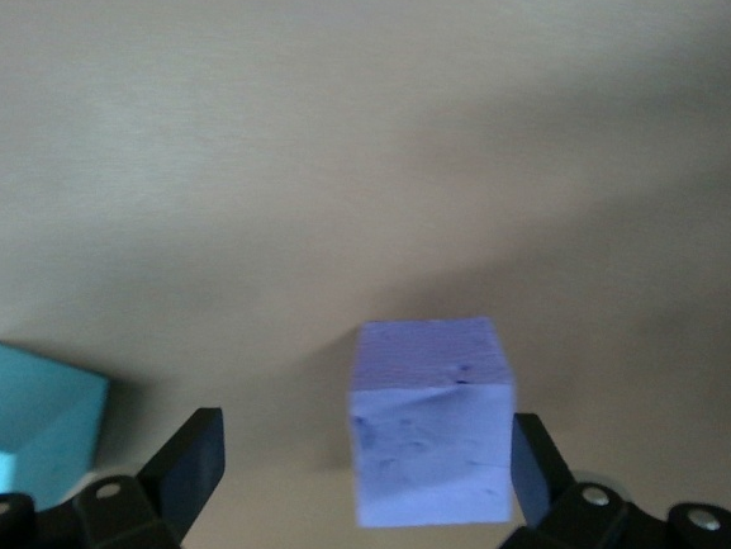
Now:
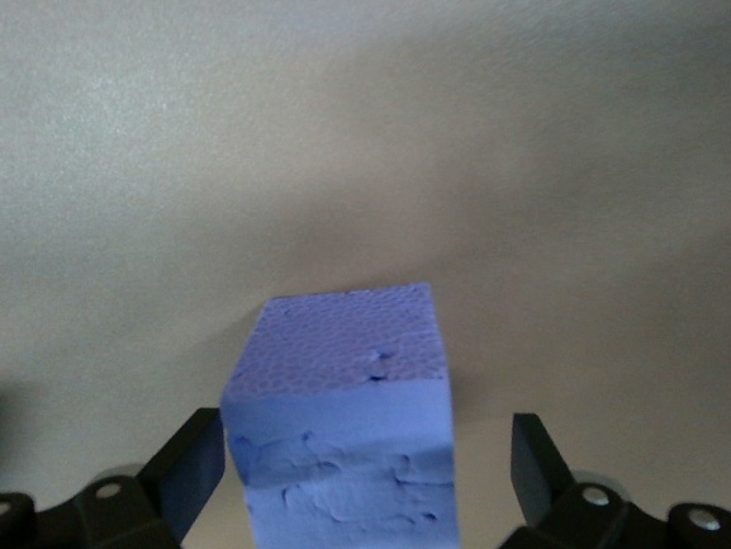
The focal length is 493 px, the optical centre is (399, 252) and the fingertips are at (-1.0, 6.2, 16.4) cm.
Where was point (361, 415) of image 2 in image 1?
[447, 408]
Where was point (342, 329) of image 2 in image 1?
[429, 347]
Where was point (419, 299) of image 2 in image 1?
[483, 329]
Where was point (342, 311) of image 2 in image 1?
[425, 334]
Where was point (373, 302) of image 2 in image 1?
[447, 329]
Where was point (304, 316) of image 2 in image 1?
[397, 336]
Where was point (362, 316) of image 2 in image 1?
[442, 339]
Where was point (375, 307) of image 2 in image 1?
[450, 333]
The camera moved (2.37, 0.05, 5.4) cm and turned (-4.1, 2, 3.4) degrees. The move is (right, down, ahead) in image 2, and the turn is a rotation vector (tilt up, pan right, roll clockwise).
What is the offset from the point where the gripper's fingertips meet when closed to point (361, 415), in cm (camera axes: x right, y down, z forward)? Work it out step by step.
Same point in image 1: (447, 408)
Lens distortion: small
With the camera's turn undone = (447, 408) rotated by (4.1, -2, -3.4) degrees = (437, 367)
Parallax in x = 437 - 361 = 76 px
Pixels from centre = 437 - 399 = 38 px
Depth = (focal length * move right - pixels from centre * move ahead) / parallax = (493 * 2.37 - 38 * 5.4) / 76 = (1168.41 - 205.2) / 76 = 963.21 / 76 = 12.7 cm
Right of the camera = (x - centre x) * depth / focal length = (361 - 399) * 12.7 / 493 = -1.0 cm
Down from the camera = (y - centre y) * depth / focal length = (415 - 252) * 12.7 / 493 = 4.2 cm
Offset = (right, down, depth) - fingertips = (-1.0, 4.2, 12.7) - (-1.0, 6.2, 16.4) = (0.0, -2.0, -3.7) cm
Between the fingers? no
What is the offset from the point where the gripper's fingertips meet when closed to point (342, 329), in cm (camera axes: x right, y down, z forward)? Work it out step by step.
Same point in image 1: (429, 347)
Lens distortion: small
With the camera's turn undone = (429, 347) rotated by (4.1, -2, -3.4) degrees = (416, 309)
Parallax in x = 416 - 342 = 74 px
Pixels from centre = 416 - 399 = 17 px
Depth = (focal length * move right - pixels from centre * move ahead) / parallax = (493 * 2.37 - 17 * 5.4) / 74 = (1168.41 - 91.8) / 74 = 1076.61 / 74 = 14.5 cm
Right of the camera = (x - centre x) * depth / focal length = (342 - 399) * 14.5 / 493 = -1.7 cm
Down from the camera = (y - centre y) * depth / focal length = (329 - 252) * 14.5 / 493 = 2.3 cm
Offset = (right, down, depth) - fingertips = (-1.7, 2.3, 14.5) - (-1.0, 6.2, 16.4) = (-0.7, -3.9, -1.9) cm
Between the fingers? no
